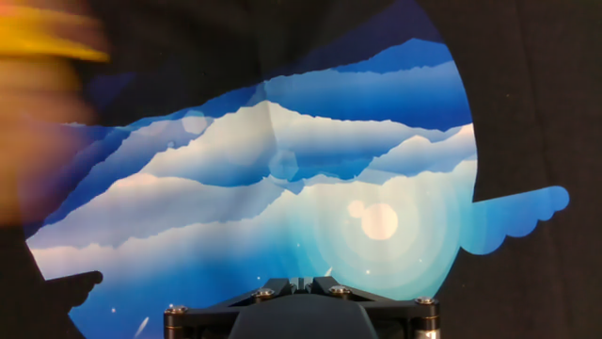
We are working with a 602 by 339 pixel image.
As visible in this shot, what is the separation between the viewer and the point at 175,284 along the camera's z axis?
334mm

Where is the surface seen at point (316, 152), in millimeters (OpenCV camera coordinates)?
(9, -19, 336)

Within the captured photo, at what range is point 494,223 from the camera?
1.133 feet

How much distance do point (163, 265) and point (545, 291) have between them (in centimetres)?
30.9

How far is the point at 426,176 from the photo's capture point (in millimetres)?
342

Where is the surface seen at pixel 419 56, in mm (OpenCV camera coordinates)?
(91, -95, 339)

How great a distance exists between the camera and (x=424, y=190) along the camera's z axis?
0.342 meters

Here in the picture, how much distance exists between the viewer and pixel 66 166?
0.329 metres

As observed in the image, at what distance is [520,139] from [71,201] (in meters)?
0.359

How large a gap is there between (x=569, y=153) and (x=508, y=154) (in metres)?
0.051

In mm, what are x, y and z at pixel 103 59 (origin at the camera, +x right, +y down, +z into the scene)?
(-155, -89, 329)

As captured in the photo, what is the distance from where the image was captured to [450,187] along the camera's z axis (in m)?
0.343

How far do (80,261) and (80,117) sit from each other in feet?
0.366

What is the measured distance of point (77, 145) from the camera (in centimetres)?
32.9

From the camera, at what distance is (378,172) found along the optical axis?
33.9cm

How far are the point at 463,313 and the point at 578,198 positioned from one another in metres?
0.133

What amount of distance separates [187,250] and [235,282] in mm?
46

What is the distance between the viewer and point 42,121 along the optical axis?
32.8 cm
